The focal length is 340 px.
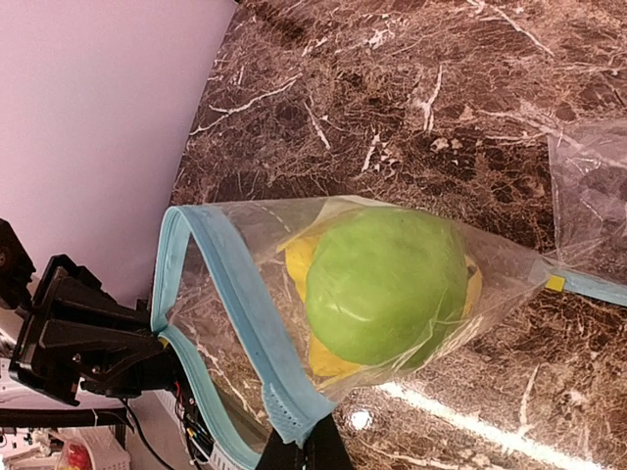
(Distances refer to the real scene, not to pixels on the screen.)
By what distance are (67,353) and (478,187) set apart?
0.312 meters

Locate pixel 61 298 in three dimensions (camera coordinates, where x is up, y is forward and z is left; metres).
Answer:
(-0.041, 0.178, 0.159)

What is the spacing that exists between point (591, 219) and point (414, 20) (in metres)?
0.263

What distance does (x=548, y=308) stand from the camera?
185mm

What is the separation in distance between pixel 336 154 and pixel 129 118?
0.447 meters

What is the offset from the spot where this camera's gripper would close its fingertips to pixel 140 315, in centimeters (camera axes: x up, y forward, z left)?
(0.2, 9.4, 10.2)

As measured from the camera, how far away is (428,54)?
279 millimetres

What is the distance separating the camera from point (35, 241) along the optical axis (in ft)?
1.531

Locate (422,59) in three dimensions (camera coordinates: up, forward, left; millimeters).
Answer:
(172, 283, -115)

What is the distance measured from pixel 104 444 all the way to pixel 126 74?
0.813 meters

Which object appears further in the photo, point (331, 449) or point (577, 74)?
point (577, 74)

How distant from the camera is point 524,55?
21.3cm

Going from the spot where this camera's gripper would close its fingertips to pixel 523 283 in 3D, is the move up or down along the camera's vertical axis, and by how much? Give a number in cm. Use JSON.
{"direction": "up", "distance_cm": 2.0}

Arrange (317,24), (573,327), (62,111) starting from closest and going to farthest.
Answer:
(573,327) → (317,24) → (62,111)

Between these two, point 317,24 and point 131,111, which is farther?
point 131,111

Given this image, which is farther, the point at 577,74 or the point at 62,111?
the point at 62,111

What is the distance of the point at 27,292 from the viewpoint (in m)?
0.162

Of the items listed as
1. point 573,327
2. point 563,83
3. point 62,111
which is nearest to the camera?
point 573,327

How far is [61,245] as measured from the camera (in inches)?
19.78

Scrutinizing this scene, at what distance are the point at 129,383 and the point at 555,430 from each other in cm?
47.8

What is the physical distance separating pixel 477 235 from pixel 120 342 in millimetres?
251

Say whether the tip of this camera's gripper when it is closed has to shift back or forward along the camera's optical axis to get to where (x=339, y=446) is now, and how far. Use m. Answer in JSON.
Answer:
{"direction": "back", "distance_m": 0.029}

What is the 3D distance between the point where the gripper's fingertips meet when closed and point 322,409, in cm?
1.7

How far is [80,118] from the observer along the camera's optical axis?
0.489 m

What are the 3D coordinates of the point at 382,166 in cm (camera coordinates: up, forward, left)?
(6.3, 29.8, -7.2)

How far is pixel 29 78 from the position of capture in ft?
1.318

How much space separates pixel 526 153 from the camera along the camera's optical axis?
0.210 metres
